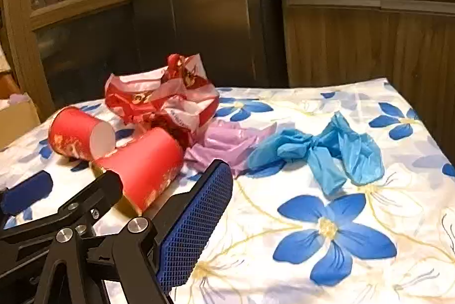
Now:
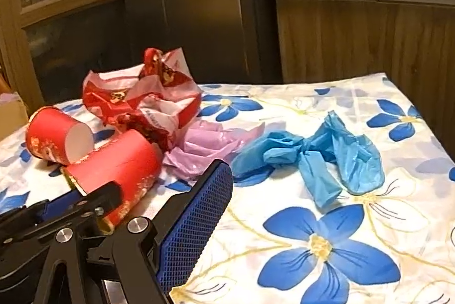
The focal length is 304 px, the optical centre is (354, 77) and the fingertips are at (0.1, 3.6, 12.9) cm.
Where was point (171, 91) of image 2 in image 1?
[192, 93]
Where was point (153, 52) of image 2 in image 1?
[177, 57]
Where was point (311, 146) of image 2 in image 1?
[319, 143]
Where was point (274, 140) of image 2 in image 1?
[286, 137]
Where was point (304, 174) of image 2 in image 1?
[313, 167]
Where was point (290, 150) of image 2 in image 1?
[301, 145]
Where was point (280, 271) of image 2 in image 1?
[292, 248]
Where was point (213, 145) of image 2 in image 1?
[232, 141]
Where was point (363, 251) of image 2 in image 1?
[364, 232]
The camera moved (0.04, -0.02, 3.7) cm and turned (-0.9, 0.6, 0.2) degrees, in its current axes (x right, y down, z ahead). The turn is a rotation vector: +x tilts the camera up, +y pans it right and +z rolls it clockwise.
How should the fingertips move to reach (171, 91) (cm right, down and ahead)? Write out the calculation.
Same point in image 1: (192, 93)
Lens distortion: too large to triangulate
Depth by eye ≈ 25.2 cm
Right of the camera ≈ -17.5 cm
Down from the camera ≈ 1.3 cm
Offset = (right, down, depth) - fingertips = (-17.5, 1.3, 25.2) - (0.1, 3.6, 12.9) = (-17.6, -2.3, 12.3) cm
Would the fingertips close on that exact spot? no
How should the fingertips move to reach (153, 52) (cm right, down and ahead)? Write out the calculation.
Same point in image 1: (177, 57)
Lens distortion: too large to triangulate
Depth by eye ≈ 24.6 cm
Right of the camera ≈ -19.3 cm
Down from the camera ≈ -2.4 cm
Offset = (right, down, depth) - fingertips = (-19.3, -2.4, 24.6) - (0.1, 3.6, 12.9) = (-19.4, -6.0, 11.7) cm
Would the fingertips close on that exact spot? no
